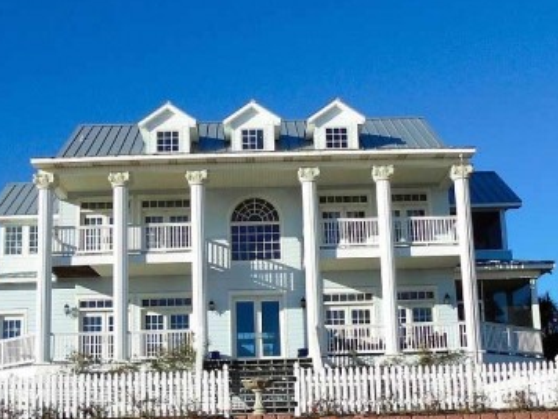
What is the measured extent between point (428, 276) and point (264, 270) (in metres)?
5.15

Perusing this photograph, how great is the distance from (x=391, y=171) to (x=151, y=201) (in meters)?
7.65

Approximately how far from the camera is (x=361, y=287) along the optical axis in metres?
27.5

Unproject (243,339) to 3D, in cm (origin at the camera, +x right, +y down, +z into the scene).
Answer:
(-107, 394, 2696)

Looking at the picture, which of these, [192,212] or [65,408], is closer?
[65,408]

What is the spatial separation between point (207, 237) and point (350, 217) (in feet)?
14.8

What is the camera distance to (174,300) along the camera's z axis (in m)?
27.5

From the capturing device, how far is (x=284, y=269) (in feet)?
89.3

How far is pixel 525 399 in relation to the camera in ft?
59.8

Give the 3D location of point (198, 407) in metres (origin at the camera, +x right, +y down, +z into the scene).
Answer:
(-1.65, 4.04, 18.21)

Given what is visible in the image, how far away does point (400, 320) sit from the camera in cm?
2726

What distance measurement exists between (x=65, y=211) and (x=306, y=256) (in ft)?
26.9

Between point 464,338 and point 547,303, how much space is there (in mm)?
9540

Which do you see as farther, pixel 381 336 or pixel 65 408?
pixel 381 336

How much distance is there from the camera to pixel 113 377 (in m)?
18.4

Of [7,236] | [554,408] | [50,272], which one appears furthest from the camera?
[7,236]

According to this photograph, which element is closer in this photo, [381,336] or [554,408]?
[554,408]

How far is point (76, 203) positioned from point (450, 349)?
40.6 ft

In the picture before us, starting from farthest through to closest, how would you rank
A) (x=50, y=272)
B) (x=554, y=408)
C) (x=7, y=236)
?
1. (x=7, y=236)
2. (x=50, y=272)
3. (x=554, y=408)

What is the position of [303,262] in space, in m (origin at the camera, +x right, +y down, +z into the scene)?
(0.74, 1.63, 27.30)

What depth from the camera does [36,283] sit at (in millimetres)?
27150

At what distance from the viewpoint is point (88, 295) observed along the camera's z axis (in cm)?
2767

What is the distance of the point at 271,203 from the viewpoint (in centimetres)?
2785
